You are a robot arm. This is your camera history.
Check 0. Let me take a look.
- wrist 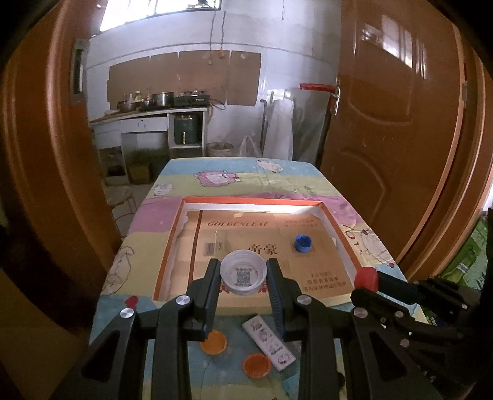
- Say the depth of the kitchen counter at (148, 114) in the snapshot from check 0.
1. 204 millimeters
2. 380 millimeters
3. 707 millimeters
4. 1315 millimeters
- 4
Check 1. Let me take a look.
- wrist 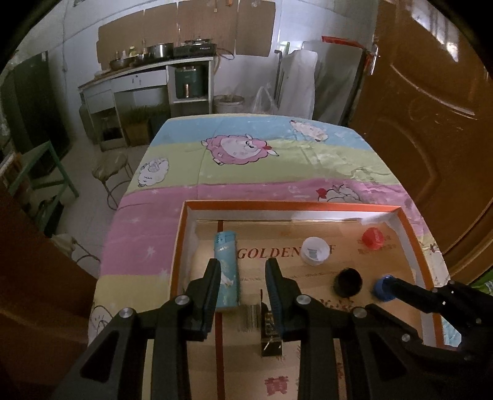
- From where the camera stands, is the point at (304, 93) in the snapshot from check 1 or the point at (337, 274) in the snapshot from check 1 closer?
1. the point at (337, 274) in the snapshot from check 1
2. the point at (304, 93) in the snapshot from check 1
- 1
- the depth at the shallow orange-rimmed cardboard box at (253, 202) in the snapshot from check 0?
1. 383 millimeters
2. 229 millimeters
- 1
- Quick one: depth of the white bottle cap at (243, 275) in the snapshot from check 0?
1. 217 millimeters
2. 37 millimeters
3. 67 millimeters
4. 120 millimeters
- 4
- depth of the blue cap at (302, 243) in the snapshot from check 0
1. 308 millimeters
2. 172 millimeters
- 1
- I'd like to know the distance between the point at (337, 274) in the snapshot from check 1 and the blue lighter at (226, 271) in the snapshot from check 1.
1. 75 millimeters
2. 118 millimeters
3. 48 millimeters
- 2
